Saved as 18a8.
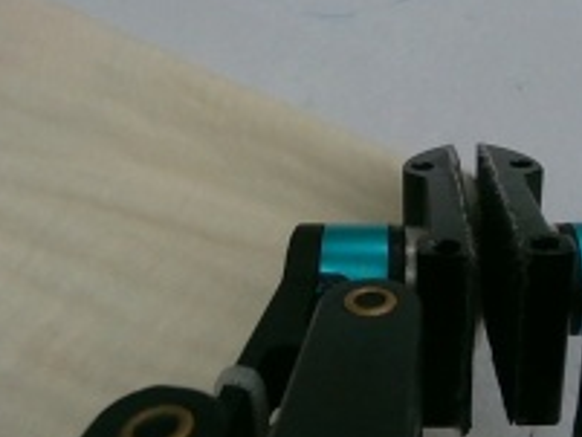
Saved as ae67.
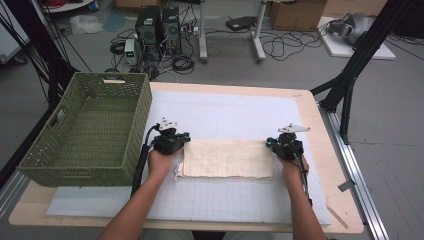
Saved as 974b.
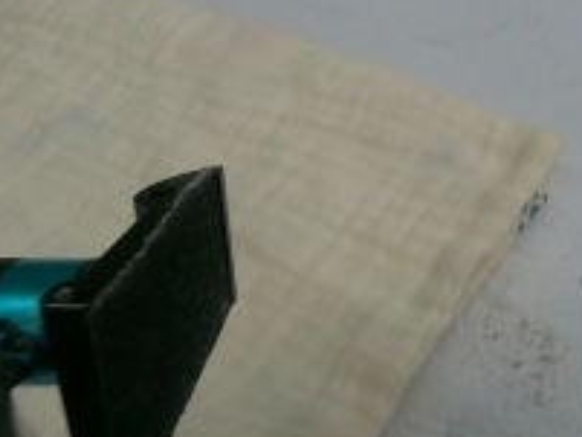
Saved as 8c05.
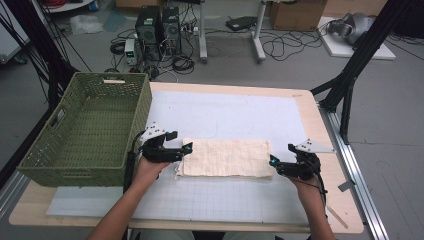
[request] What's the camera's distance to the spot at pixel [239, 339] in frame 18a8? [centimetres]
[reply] I'd say 12.4 centimeters.
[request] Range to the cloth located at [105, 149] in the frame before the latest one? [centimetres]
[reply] Depth: 21.7 centimeters.
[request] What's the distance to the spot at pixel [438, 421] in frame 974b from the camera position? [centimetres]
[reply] Approximately 14.5 centimeters.
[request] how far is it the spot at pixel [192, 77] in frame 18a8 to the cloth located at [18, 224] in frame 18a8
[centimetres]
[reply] 5.0 centimeters
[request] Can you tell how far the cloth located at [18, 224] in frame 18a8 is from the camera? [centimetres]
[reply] 14.3 centimeters.
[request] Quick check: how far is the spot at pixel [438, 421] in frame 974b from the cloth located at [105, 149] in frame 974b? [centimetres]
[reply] I get 13.8 centimeters.
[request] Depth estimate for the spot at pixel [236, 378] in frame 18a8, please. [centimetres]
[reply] 7.0 centimeters, roughly.
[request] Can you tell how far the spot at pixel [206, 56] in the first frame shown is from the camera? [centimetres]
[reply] It's roughly 15.8 centimeters from the lens.
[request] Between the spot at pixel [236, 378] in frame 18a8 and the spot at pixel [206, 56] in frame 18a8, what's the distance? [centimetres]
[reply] Somewhere around 10.6 centimeters.
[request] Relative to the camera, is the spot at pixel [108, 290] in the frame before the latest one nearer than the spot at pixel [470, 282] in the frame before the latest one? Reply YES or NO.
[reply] YES
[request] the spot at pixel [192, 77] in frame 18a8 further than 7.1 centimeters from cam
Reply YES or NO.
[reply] YES
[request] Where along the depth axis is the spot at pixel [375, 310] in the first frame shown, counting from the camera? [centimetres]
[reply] About 6.9 centimeters from the camera.
